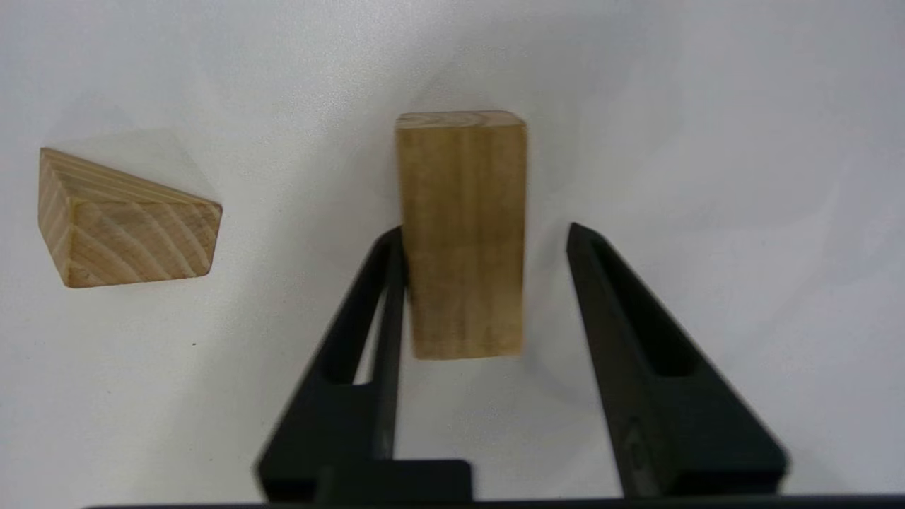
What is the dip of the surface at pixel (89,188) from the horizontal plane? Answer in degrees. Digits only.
90
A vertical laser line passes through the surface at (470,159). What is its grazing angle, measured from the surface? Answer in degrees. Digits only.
89
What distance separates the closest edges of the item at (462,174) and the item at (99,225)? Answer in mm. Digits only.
53
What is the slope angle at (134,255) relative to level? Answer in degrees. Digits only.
46
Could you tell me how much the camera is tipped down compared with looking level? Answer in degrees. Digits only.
67
